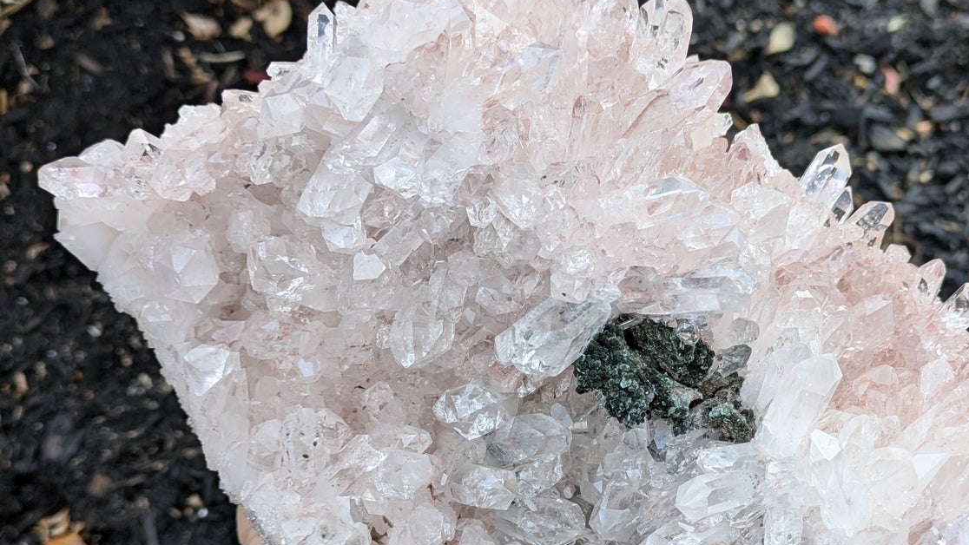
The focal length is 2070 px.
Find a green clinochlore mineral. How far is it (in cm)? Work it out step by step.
Pixel: (664, 379)
Opposite edges: (588, 348), (752, 415)
Size in pixels = sqrt((752 - 588)^2 + (415 - 348)^2) = 177 px
Actual size: about 4.6 cm
Depth = focal length * actual size / size in pixels = 2070 * 4.6 / 177 = 53.8 cm
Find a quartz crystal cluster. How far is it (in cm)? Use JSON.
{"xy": [652, 454], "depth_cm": 55.2}
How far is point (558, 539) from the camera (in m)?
0.561
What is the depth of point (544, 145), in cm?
52.5
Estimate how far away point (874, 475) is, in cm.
52.0
